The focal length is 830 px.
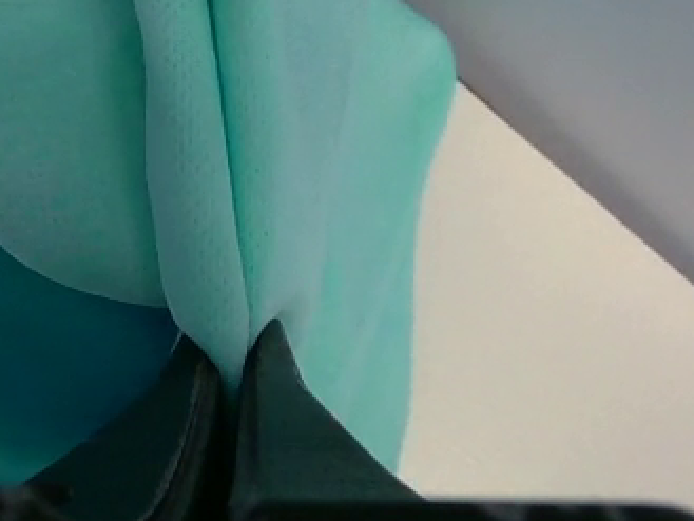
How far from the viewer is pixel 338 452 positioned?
0.283 ft

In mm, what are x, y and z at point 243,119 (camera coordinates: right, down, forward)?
(-15, -21, 120)

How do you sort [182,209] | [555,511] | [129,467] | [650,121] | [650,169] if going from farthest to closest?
1. [650,169]
2. [650,121]
3. [182,209]
4. [129,467]
5. [555,511]

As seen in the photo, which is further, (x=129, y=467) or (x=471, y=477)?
(x=471, y=477)

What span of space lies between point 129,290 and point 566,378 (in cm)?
29.8

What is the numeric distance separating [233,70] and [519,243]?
0.931 feet

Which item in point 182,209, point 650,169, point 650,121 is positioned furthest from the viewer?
point 650,169

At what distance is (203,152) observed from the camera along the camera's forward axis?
116mm

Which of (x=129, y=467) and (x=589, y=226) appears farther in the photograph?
(x=589, y=226)

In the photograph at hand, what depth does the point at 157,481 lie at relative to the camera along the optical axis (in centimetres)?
7.6

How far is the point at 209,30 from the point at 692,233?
0.329m

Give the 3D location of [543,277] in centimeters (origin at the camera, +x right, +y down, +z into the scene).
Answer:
(9.0, 0.8, 39.3)

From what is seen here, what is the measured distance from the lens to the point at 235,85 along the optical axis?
0.392 ft

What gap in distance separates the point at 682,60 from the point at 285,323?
0.205 m

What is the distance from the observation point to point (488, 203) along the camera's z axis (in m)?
0.377

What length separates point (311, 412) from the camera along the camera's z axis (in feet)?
0.321

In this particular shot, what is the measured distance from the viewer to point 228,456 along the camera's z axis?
0.278ft

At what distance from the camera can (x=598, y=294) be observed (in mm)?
409

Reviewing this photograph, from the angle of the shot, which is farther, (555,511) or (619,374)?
(619,374)

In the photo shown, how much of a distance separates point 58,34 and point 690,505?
16.29 inches

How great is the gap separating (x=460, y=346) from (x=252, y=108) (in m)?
0.267

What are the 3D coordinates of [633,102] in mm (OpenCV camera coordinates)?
(108, -60, 322)

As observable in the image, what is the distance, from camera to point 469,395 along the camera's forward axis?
37.6 centimetres
